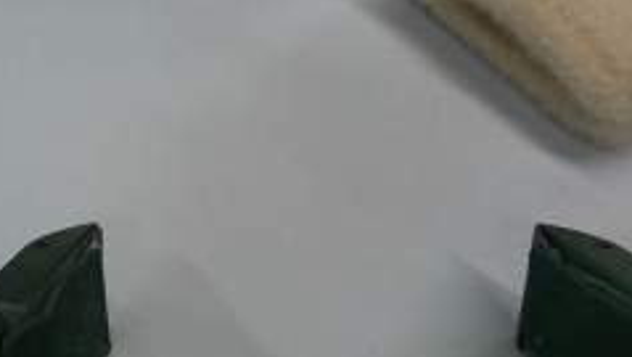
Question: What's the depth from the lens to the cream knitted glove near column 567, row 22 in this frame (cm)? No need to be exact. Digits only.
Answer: 12

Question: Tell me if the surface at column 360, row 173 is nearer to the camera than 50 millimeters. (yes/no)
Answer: No

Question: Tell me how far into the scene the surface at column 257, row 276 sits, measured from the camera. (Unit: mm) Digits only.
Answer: 111

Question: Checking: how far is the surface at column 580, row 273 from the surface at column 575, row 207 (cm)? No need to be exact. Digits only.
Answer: 5

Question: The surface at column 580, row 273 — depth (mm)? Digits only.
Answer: 80

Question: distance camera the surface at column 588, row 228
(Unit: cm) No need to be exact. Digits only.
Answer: 12

